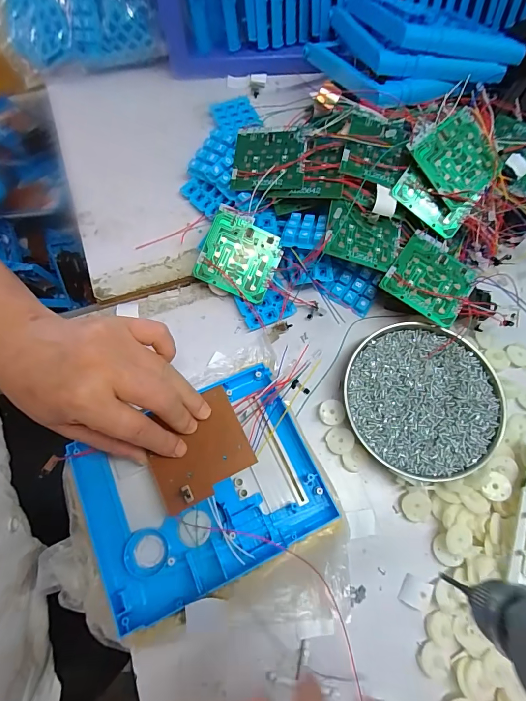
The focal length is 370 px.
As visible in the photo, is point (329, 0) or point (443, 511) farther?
point (329, 0)

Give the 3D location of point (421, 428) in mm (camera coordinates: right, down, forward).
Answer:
(136, 68, 313)

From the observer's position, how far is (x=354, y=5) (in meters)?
0.40

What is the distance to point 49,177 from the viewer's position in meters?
0.77

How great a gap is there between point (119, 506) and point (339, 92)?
1.405 feet

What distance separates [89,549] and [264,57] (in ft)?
1.85

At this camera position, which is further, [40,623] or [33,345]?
[40,623]

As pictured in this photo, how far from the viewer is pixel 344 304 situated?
369mm

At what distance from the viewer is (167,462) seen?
274 mm

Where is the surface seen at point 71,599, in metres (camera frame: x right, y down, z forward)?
(-0.133, 0.173, 0.253)

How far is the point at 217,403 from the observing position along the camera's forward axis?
0.960 ft

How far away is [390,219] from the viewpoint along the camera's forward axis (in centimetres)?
35.0

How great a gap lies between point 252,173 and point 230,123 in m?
0.13

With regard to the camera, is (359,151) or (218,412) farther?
(359,151)

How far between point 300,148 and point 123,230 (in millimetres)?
198

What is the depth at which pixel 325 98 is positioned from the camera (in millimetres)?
370

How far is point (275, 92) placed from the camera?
0.47m

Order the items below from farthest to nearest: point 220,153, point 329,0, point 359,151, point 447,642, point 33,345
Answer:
point 329,0, point 220,153, point 359,151, point 447,642, point 33,345

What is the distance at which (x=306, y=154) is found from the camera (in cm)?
36.0

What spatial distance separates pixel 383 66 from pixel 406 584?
469 mm

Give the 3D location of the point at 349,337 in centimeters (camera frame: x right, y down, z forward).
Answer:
(8.5, -1.2, 35.9)

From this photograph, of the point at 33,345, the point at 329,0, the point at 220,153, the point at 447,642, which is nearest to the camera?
the point at 33,345

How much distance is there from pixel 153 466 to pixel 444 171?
14.08 inches
